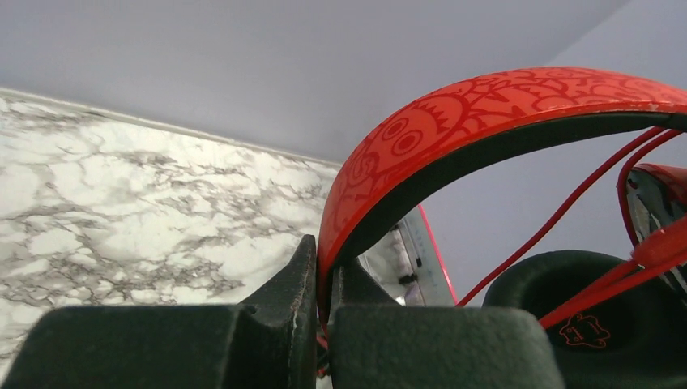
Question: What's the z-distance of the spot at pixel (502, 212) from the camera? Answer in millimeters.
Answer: 900 mm

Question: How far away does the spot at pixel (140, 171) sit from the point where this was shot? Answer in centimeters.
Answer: 63.6 cm

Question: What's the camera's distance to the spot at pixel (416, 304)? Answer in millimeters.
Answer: 921 mm

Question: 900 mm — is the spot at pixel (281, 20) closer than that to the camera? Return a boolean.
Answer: True

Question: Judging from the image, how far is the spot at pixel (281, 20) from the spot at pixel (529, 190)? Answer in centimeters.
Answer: 67.7 cm

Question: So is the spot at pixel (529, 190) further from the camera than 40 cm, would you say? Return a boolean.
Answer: True

